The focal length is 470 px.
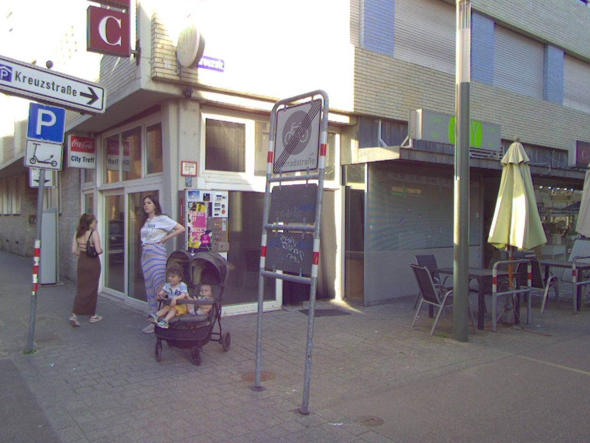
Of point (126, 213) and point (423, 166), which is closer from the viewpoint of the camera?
point (126, 213)

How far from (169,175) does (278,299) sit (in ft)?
9.01

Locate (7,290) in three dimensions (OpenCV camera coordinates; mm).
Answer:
(-5963, 1380, 9098)

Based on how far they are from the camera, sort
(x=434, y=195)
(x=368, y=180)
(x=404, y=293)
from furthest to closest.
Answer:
(x=434, y=195), (x=404, y=293), (x=368, y=180)

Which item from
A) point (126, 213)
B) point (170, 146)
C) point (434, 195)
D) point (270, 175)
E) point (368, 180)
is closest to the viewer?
point (270, 175)

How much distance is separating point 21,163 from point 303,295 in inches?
199

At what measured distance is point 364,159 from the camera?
27.2 ft

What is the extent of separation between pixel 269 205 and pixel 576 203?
7162mm

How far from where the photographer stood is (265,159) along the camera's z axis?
14.5 feet

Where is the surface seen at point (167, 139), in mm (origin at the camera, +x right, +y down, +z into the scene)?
(-1807, -1121, 6451)

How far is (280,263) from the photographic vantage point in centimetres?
420

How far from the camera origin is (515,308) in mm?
8465

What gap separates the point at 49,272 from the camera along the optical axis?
9993 mm

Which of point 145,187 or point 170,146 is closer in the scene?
point 170,146

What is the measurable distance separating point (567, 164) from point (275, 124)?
10830mm

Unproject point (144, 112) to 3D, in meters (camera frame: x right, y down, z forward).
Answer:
(-2.45, -1.70, 7.35)

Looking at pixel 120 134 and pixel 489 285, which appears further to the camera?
pixel 120 134

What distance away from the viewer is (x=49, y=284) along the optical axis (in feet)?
32.0

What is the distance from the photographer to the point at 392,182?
899 cm

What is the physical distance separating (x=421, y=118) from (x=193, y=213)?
4.31m

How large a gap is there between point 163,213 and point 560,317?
6250mm

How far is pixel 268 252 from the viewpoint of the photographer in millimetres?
4298

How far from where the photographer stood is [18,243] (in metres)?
16.7
